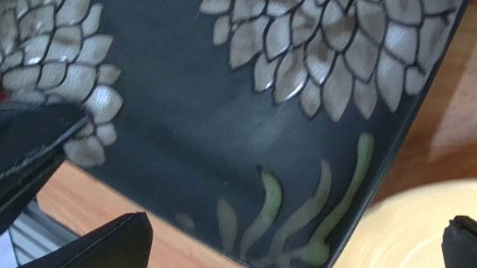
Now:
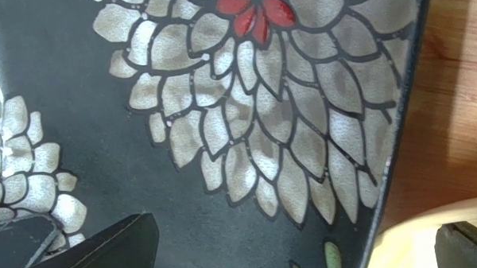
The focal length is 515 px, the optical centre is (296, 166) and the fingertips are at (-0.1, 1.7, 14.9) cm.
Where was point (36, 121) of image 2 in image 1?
[95, 13]
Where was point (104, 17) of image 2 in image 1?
out of view
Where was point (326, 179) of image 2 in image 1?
[372, 81]
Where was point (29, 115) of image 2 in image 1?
[89, 7]
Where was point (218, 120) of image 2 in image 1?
[283, 28]
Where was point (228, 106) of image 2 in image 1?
[296, 16]
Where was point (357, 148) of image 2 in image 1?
[409, 51]
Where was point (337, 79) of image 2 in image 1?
out of view
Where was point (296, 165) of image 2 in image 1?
[346, 70]
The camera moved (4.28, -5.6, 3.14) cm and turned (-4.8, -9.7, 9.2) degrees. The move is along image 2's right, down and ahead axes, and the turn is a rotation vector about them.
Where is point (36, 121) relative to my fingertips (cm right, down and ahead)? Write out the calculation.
Same point in image 1: (95, 13)
Lens distortion: small
With the camera's turn undone = (95, 13) rotated by (4.8, 9.7, -9.2) degrees = (162, 1)
Parallax in x = 162 − 36 = 126 px
Pixels from centre = 162 − 296 = -134 px
Depth = (focal length × move right − pixels from centre × move ahead) ÷ parallax = (515 × 4.28 − (-134) × 3.14) ÷ 126 = (2204.2 − (-420.76)) ÷ 126 = 2624.96 ÷ 126 = 20.8 cm
Right of the camera = (x − centre x) × depth ÷ focal length = (36 − 296) × 20.8 ÷ 515 = -10.5 cm
Down from the camera = (y − centre y) × depth ÷ focal length = (121 − 166) × 20.8 ÷ 515 = -1.8 cm
From the fingertips = (right, down, depth) − fingertips = (-10.5, -1.8, 20.8) − (-0.1, 1.7, 14.9) = (-10.4, -3.5, 5.9) cm
Between the fingers? no
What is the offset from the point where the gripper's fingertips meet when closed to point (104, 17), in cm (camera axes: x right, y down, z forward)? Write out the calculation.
Same point in image 1: out of view, so can't triangulate
Depth ≈ 17.5 cm
Right of the camera = (x − centre x) × depth ÷ focal length = (104 − 296) × 17.5 ÷ 515 = -6.5 cm
Down from the camera = (y − centre y) × depth ÷ focal length = (17 − 166) × 17.5 ÷ 515 = -5.1 cm
From the fingertips = (right, down, depth) − fingertips = (-6.5, -5.1, 17.5) − (-0.1, 1.7, 14.9) = (-6.4, -6.8, 2.6) cm
Between the fingers? no
